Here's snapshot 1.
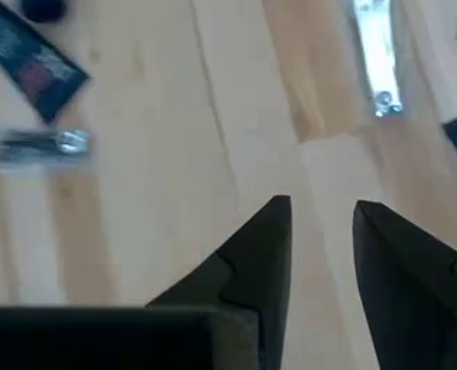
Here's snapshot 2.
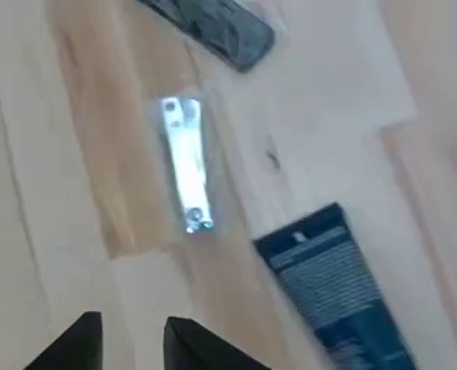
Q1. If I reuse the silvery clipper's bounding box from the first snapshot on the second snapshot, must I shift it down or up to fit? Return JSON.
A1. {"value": "down"}

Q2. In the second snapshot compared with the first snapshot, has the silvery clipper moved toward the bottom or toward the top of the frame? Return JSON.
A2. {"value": "toward the bottom"}

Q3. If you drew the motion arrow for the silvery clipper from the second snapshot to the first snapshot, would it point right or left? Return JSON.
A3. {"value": "right"}

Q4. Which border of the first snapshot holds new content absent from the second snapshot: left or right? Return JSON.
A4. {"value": "left"}

